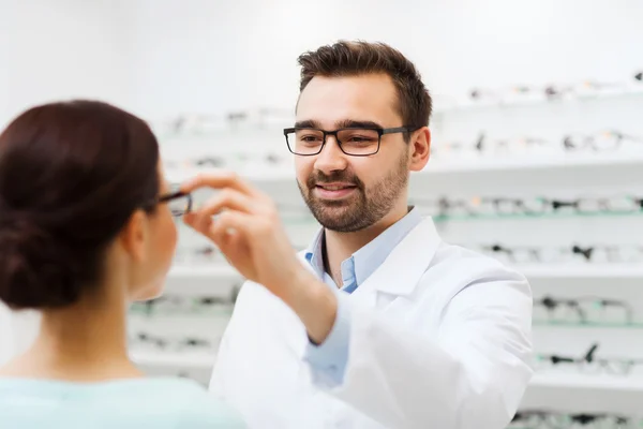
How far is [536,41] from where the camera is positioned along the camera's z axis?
276 cm

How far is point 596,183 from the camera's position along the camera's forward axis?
8.77 feet

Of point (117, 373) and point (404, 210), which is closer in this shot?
point (117, 373)

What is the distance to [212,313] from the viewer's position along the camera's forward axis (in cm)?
319

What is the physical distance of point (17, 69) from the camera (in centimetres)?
289

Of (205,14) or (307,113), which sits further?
(205,14)

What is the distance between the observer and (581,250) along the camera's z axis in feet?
8.59

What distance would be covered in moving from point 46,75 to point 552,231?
2.13 meters

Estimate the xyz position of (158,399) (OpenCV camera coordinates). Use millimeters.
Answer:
(-156, 176, 689)

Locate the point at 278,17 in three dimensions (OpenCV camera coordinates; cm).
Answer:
(-19, -87, 321)

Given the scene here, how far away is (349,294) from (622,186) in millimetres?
1704

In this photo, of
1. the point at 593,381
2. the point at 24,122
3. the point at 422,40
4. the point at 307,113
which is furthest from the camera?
the point at 422,40

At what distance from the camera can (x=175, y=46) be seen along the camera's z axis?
3375 millimetres

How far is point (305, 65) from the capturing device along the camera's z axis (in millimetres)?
1450

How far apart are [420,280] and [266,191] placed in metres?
1.95

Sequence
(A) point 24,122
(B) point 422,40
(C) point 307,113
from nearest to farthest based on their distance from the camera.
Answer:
(A) point 24,122, (C) point 307,113, (B) point 422,40

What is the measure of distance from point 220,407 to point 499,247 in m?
2.16

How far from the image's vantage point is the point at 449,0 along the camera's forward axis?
2.90 metres

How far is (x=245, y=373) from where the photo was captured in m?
1.30

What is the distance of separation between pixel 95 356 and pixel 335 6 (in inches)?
101

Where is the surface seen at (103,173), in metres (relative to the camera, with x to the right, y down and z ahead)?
(-0.21, -0.04, 0.70)

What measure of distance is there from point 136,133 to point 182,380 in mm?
256

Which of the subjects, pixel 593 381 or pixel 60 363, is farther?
pixel 593 381
